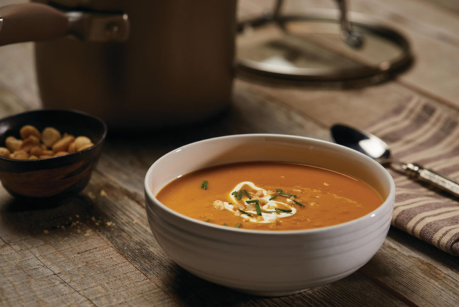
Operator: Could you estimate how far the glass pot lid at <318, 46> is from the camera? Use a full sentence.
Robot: The estimated depth of the glass pot lid at <318, 46> from the camera is 1.019 m.
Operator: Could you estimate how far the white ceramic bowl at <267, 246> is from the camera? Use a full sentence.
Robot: The estimated depth of the white ceramic bowl at <267, 246> from the camera is 0.503 m.
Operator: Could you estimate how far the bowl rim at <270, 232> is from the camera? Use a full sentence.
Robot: The estimated depth of the bowl rim at <270, 232> from the camera is 0.499 m.
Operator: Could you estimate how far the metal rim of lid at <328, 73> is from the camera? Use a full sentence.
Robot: The estimated depth of the metal rim of lid at <328, 73> from the camera is 0.914 m.
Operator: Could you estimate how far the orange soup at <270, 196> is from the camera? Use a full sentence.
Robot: The estimated depth of the orange soup at <270, 196> from the camera is 0.574 m.
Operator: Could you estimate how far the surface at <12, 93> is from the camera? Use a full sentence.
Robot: The estimated depth of the surface at <12, 93> from the camera is 0.882 m.
